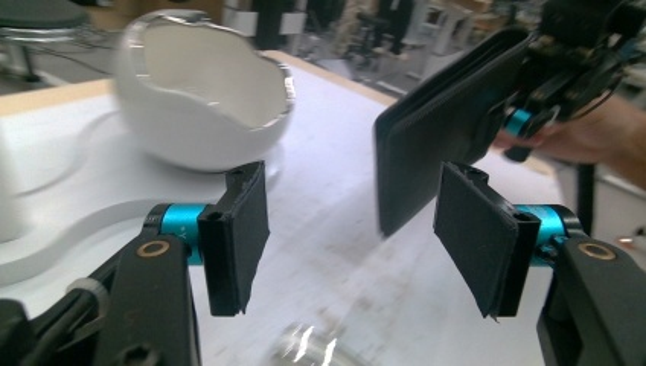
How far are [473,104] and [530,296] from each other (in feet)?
0.585

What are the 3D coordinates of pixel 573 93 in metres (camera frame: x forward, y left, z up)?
(0.223, -0.170, 0.061)

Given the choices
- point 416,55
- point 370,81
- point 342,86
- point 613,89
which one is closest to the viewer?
point 613,89

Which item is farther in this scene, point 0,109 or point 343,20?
point 343,20

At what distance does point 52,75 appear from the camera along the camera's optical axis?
158.0 cm

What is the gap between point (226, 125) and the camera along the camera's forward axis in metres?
0.221

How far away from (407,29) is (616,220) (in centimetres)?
203.9

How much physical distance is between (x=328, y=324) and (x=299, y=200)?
0.117 m

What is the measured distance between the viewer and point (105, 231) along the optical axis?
218mm

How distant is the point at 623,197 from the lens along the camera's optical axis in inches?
82.13

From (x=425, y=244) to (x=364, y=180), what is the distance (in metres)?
0.094

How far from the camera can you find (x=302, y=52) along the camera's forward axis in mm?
2822

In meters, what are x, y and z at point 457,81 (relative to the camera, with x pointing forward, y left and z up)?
(0.177, -0.072, 0.054)

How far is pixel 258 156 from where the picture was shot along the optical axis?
26.3 centimetres

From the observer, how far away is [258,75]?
307 mm

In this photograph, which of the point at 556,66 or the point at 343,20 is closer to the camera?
the point at 556,66

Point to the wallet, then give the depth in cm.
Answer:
[442,130], 18.5 cm

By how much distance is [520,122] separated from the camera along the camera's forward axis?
0.695ft
